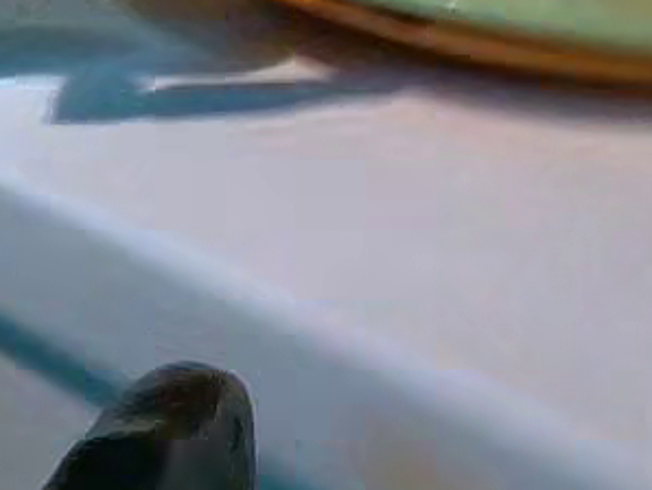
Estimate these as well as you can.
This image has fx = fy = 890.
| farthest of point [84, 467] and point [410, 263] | point [410, 263] |
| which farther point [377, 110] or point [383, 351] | point [377, 110] |
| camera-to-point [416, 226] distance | 15.8 cm |
